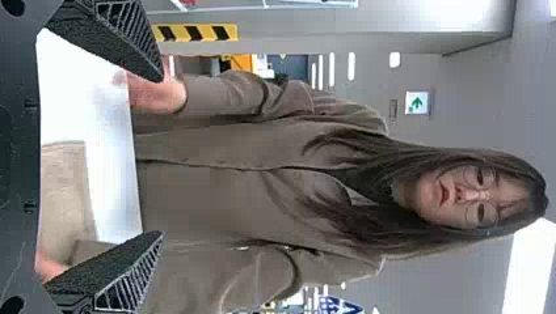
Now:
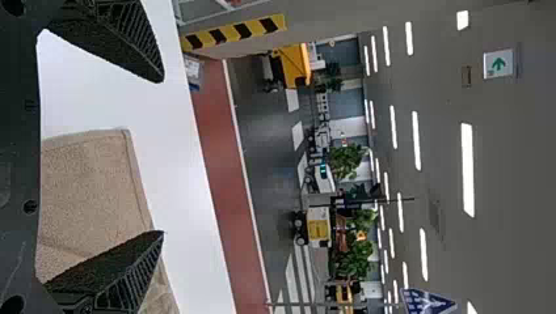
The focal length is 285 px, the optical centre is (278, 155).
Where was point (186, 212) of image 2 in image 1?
[111, 219]
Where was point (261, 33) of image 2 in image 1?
[212, 39]
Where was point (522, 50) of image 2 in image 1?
[435, 94]
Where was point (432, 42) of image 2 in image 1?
[369, 72]
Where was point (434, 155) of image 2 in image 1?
hidden
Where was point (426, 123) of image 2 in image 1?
hidden
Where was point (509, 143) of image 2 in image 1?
hidden
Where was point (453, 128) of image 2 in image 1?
hidden
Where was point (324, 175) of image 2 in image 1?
hidden
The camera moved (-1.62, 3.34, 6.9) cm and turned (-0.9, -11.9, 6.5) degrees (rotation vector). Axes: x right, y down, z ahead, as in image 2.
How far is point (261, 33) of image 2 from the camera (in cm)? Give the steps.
In image 1: (212, 39)
Lens distortion: small
Corrected for the turn = (212, 39) rotated by (0.9, 11.9, -6.5) degrees = (259, 42)
Disparity in y = 42 − 33 = 9 px, too small to triangulate
Depth ≈ 198.9 cm
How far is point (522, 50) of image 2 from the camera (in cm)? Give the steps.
In image 1: (435, 94)
Lens distortion: small
Corrected for the turn = (435, 94) rotated by (0.9, 11.9, -6.5) degrees = (514, 56)
Disparity in x = 514 − 522 = -8 px, too small to triangulate
Depth ≈ 244.7 cm
